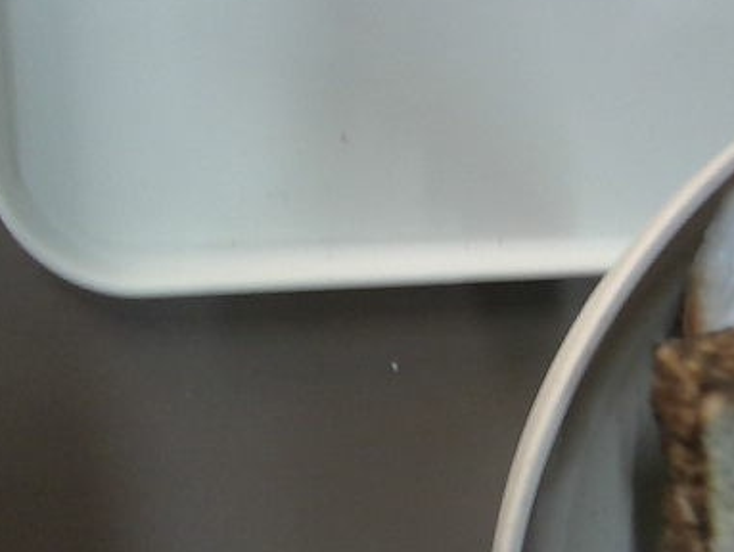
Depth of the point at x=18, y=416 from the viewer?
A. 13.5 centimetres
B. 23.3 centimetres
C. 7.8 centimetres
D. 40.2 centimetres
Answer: B
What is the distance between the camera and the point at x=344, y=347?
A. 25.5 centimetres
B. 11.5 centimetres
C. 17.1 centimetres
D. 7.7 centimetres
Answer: A
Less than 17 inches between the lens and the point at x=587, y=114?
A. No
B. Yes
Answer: B
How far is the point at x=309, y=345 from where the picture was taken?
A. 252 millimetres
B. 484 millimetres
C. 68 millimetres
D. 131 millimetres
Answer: A
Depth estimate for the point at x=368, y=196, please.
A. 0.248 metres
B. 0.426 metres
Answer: A
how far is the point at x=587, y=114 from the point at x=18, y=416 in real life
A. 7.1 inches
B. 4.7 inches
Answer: A
